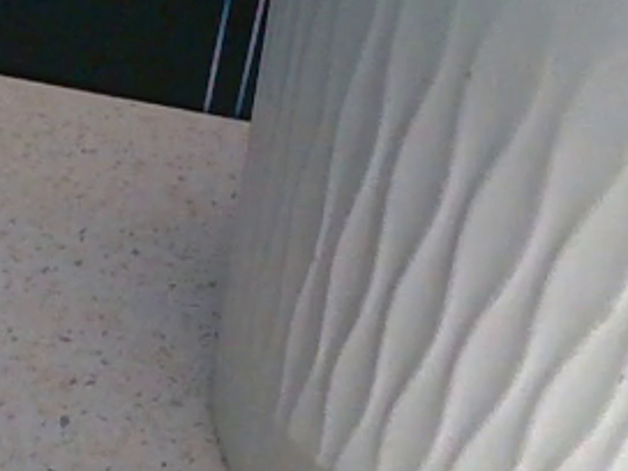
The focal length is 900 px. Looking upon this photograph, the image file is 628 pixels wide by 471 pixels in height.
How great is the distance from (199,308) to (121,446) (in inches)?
3.31

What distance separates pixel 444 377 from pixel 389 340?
0.059 ft

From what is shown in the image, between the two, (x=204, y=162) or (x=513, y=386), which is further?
(x=204, y=162)

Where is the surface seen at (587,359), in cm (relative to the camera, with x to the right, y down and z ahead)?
(5.8, 2.6, 19.3)

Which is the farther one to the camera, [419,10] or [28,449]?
[28,449]

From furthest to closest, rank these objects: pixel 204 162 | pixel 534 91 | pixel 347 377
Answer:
pixel 204 162, pixel 347 377, pixel 534 91

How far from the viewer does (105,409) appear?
32.5 centimetres

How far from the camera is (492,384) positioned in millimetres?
212

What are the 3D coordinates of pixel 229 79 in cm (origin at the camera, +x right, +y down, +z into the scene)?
(-4.9, -9.0, 51.8)

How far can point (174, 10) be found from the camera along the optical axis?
49.2 centimetres

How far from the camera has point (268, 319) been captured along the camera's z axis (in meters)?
0.27

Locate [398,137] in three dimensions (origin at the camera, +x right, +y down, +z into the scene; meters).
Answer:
(0.019, -0.022, 0.206)

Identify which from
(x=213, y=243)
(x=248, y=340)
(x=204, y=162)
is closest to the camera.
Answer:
(x=248, y=340)

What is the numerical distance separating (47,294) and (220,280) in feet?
0.25

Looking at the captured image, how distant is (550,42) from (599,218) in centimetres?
3.6

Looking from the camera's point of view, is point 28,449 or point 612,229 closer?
point 612,229

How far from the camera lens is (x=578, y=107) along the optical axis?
6.71 inches

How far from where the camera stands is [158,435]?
0.32 meters

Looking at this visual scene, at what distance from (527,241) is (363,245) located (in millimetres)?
49

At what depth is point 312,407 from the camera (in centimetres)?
26.3

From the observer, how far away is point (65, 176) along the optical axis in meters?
0.44

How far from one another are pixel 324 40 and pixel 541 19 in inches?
2.46

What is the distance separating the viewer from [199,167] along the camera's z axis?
47.2 cm
